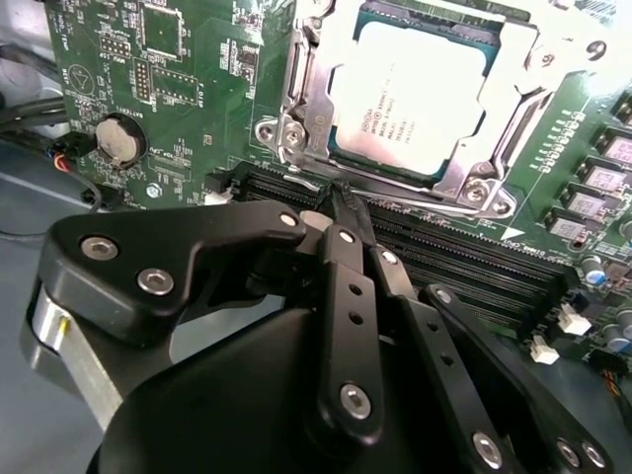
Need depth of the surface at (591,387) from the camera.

The surface at (591,387) sits about 17.0 centimeters away.

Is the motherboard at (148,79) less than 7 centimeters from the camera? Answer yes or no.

no

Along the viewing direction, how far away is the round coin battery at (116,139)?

17.1 centimeters from the camera.

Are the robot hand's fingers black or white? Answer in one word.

Black

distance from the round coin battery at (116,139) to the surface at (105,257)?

About 11.9 centimeters apart.

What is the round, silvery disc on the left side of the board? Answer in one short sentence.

It is a coin cell battery.

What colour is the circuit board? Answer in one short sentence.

The circuit board is green.

